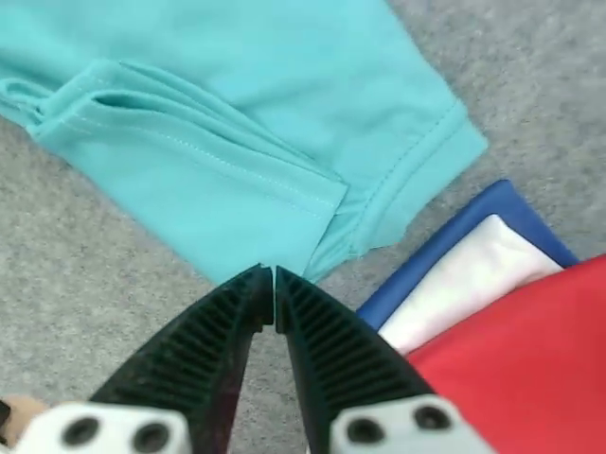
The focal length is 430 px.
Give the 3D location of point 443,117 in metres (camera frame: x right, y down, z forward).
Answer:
(0.059, -0.042, 0.174)

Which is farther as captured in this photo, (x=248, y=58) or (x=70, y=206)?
(x=70, y=206)

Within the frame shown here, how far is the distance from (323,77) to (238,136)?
4.2 cm

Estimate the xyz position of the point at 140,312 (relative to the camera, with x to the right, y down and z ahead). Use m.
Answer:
(-0.081, 0.047, 0.223)

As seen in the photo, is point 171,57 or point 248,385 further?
point 248,385

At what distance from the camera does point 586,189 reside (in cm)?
20.6

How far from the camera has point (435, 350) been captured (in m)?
0.19

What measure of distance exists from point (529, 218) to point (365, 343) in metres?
0.14

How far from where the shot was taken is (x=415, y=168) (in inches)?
7.14

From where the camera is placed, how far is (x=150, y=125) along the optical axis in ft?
0.57

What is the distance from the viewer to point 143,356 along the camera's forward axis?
92mm

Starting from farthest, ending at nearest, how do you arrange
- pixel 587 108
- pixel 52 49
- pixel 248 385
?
pixel 248 385
pixel 587 108
pixel 52 49

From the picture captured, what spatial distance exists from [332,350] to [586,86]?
0.17 meters

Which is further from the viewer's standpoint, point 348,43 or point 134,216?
point 134,216

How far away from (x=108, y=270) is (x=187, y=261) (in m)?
0.04

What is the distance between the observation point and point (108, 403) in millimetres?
79

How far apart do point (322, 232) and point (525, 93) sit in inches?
4.18

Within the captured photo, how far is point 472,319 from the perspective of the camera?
0.624ft

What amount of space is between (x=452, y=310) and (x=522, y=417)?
0.06 metres

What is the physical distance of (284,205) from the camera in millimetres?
190

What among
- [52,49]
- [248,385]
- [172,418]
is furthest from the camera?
[248,385]

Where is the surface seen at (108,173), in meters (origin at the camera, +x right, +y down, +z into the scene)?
(-0.082, -0.021, 0.186)

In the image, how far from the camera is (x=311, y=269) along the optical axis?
0.20 metres
